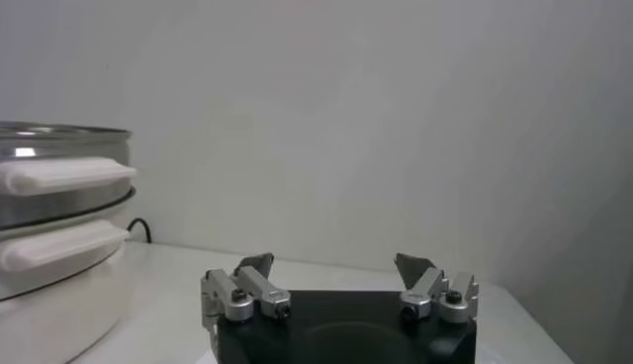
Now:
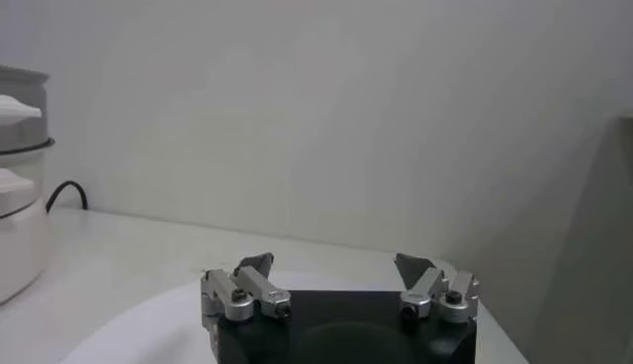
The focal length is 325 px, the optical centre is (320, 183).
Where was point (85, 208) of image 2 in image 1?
[149, 241]
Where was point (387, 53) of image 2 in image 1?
[430, 85]
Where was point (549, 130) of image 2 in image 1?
[606, 151]
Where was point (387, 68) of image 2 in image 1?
[431, 99]
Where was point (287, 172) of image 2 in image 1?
[336, 203]
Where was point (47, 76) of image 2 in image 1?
[131, 133]
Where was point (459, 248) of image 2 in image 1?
[514, 275]
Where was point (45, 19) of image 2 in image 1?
[117, 75]
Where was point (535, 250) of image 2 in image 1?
[599, 277]
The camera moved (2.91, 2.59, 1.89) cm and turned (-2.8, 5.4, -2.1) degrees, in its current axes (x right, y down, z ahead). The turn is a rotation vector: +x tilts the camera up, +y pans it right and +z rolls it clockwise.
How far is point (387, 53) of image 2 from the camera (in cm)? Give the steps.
In image 1: (430, 85)
Lens distortion: small
With the camera's turn undone = (430, 85) rotated by (2.8, -5.4, 2.1) degrees = (402, 74)
Shift in y = 74 - 53 = 21 px
Pixels from centre = 74 - 183 = -109 px
Depth = (focal length * move down - pixels from centre * move ahead) / shift = (325 * 2.59 - (-109) * 1.89) / 21 = (841.75 - (-206.01)) / 21 = 1047.76 / 21 = 49.9 cm
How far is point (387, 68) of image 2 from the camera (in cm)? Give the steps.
In image 1: (431, 99)
Lens distortion: small
With the camera's turn undone = (431, 99) rotated by (2.8, -5.4, 2.1) degrees = (402, 88)
Shift in y = 88 - 68 = 20 px
Pixels from centre = 88 - 183 = -95 px
Depth = (focal length * move down - pixels from centre * move ahead) / shift = (325 * 2.59 - (-95) * 1.89) / 20 = (841.75 - (-179.55)) / 20 = 1021.3 / 20 = 51.1 cm
